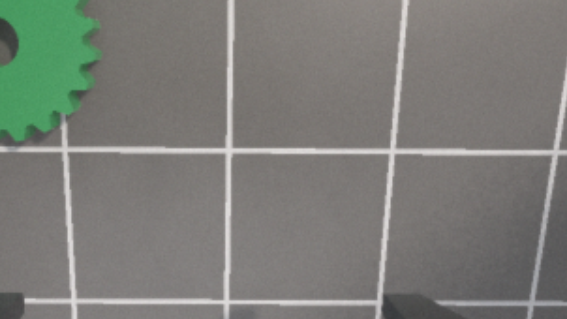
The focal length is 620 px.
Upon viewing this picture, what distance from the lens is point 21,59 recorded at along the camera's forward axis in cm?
16.2

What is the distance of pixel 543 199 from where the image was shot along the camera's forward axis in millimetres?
200

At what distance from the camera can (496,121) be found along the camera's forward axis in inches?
7.62

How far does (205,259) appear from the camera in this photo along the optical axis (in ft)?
0.63
